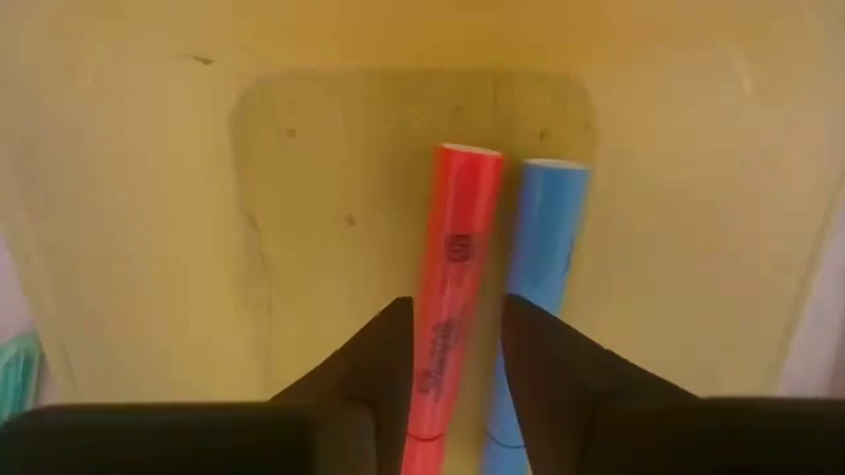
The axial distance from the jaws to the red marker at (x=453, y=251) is 1.3 centimeters.
